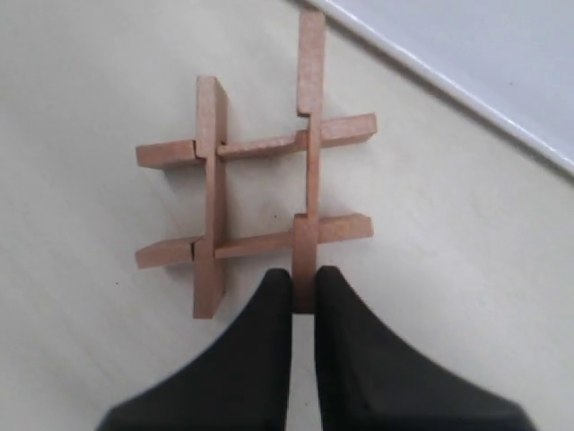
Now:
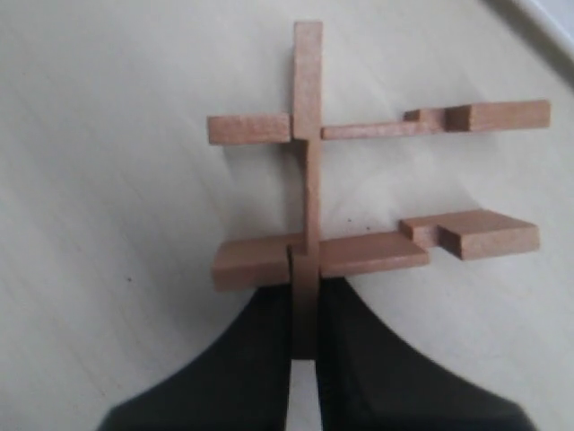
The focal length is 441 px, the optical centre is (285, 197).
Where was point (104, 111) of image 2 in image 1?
[78, 160]
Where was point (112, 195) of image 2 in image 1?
[91, 220]
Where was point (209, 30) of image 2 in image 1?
[146, 91]
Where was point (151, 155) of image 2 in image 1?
[115, 187]
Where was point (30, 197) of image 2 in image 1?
[33, 230]
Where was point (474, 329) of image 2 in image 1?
[385, 289]
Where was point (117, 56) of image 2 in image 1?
[83, 119]
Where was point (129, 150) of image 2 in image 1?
[99, 185]
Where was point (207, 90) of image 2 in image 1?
[150, 133]
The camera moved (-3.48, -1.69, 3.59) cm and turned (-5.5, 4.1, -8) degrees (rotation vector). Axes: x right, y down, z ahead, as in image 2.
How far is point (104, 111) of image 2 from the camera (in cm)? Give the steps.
Same point in image 1: (78, 160)
Lens distortion: small
Corrected for the turn = (78, 160) rotated by (5.5, -4.1, 8) degrees = (45, 82)
Shift in x = 45 - 104 = -59 px
Pixels from centre = 45 - 285 = -240 px
Depth = (focal length * move right - pixels from centre * move ahead) / shift = (441 * (-3.48) - (-240) * 3.59) / (-59) = (-1534.68 - (-861.6)) / (-59) = -673.08 / (-59) = 11.4 cm
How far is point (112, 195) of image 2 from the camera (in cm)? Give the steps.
Same point in image 1: (91, 220)
Lens distortion: small
Corrected for the turn = (91, 220) rotated by (5.5, -4.1, 8) degrees = (53, 147)
Shift in x = 53 - 112 = -59 px
Pixels from centre = 53 - 285 = -232 px
Depth = (focal length * move right - pixels from centre * move ahead) / shift = (441 * (-3.48) - (-232) * 3.59) / (-59) = (-1534.68 - (-832.88)) / (-59) = -701.8 / (-59) = 11.9 cm
